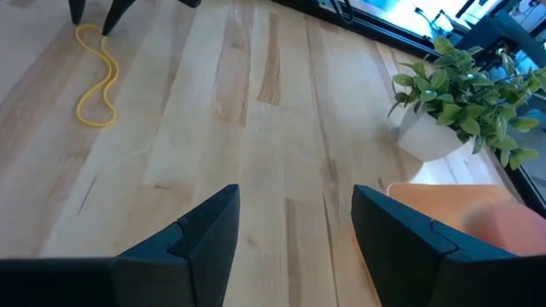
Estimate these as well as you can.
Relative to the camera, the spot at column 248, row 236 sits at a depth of 24.9 cm.
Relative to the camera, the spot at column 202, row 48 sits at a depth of 37.4 cm.
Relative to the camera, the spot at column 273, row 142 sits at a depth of 32.3 cm.
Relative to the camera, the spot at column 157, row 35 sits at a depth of 35.6 cm.
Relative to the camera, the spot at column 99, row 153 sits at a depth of 24.2 cm.
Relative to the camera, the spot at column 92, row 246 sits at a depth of 20.2 cm.
